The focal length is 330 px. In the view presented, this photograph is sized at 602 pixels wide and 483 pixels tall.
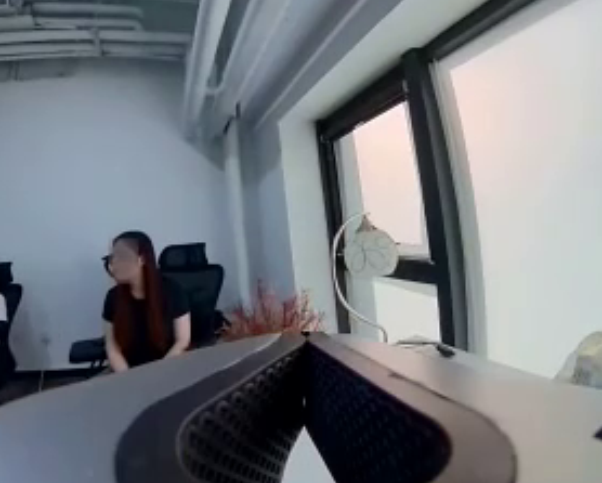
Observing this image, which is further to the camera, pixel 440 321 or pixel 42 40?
pixel 42 40

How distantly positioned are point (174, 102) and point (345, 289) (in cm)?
216.5

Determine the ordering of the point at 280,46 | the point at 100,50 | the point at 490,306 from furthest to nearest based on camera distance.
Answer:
1. the point at 100,50
2. the point at 280,46
3. the point at 490,306

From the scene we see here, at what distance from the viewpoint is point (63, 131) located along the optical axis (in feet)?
7.543

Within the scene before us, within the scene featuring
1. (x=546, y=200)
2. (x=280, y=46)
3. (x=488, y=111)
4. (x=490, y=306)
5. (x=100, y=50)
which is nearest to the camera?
(x=546, y=200)

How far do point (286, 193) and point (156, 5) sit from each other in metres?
2.007

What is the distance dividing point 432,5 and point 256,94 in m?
1.370

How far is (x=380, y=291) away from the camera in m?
1.824

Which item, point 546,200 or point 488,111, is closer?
point 546,200

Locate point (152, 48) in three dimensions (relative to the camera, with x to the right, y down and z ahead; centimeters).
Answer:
(-123.1, -152.7, 222.0)

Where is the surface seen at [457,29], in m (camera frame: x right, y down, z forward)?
(0.569, -0.732, 0.935)

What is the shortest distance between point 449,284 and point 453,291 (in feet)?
0.101

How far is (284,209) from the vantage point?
1.970 metres

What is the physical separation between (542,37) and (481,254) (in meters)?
0.778

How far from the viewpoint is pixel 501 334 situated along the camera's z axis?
1.127 metres

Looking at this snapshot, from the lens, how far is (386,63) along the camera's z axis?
123.9 centimetres

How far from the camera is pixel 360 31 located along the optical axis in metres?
1.005

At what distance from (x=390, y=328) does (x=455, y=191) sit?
0.915 meters

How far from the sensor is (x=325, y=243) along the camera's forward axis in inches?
80.54

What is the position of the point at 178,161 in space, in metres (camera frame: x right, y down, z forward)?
(-1.075, -0.675, 2.692)

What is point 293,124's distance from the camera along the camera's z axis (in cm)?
192.4

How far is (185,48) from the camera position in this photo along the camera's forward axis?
2297 mm

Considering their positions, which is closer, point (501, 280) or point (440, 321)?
point (501, 280)
